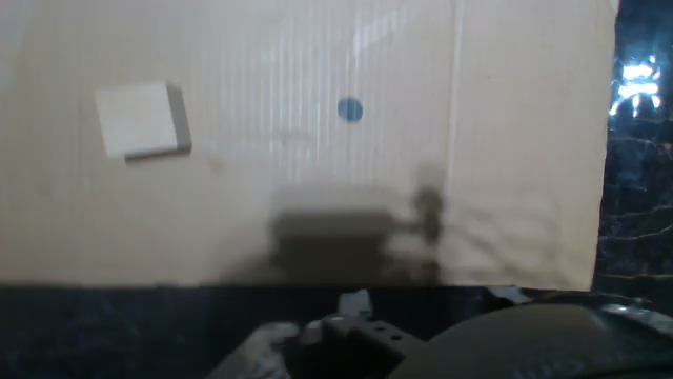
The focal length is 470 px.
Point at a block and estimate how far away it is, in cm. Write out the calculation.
Pixel: (141, 108)
Endpoints: (138, 84), (148, 155)
Size in pixels = √((148 − 138)² + (155 − 84)²) = 72 px
Actual size ≈ 5.0 cm
Distance = focal length × actual size / size in pixels = 470 × 5.0 / 72 = 32.6 cm
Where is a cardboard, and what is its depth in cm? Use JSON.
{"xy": [475, 75], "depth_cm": 40.9}
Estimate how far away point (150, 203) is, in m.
0.398
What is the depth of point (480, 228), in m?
0.427
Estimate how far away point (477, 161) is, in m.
0.419
